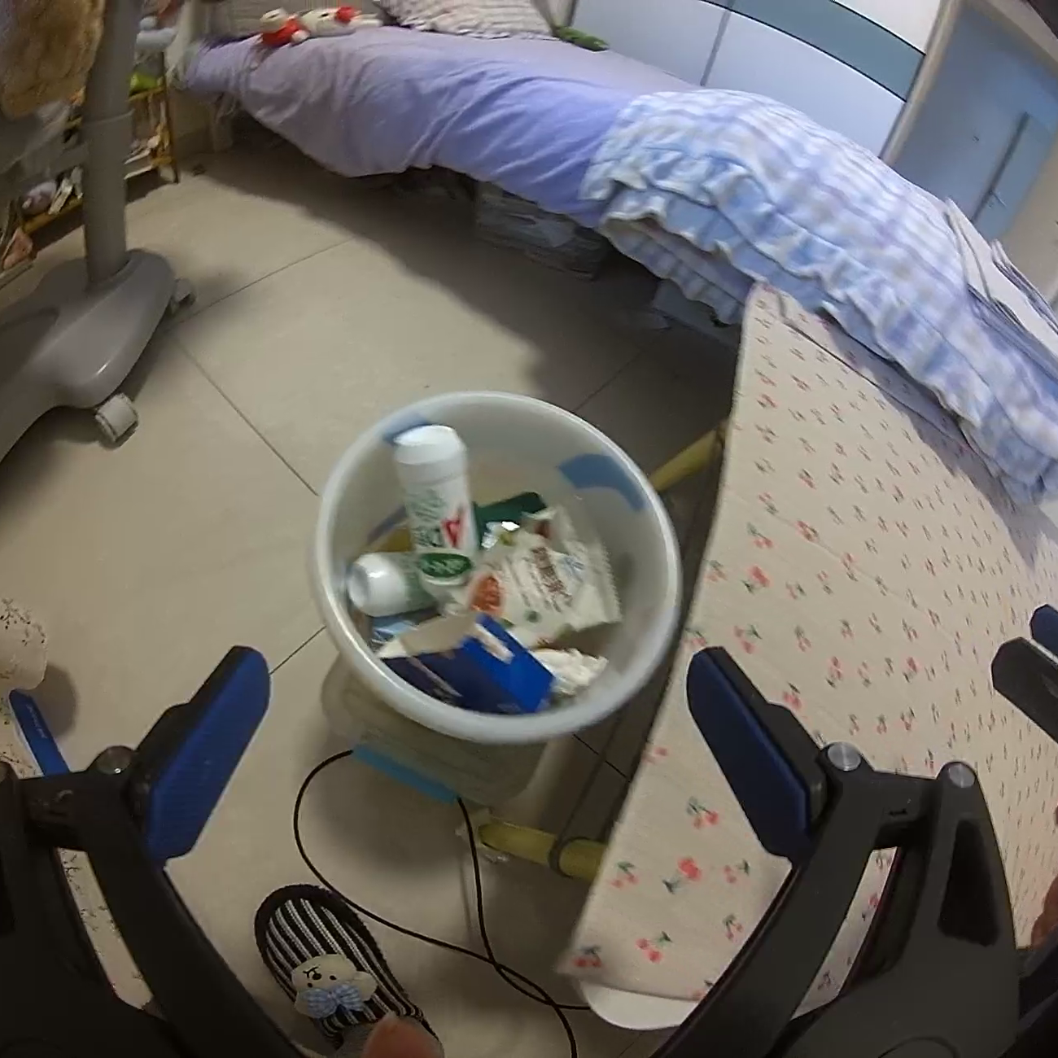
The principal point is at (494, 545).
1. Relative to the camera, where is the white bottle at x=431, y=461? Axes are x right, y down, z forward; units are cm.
(-2.3, -2.6, 25.5)
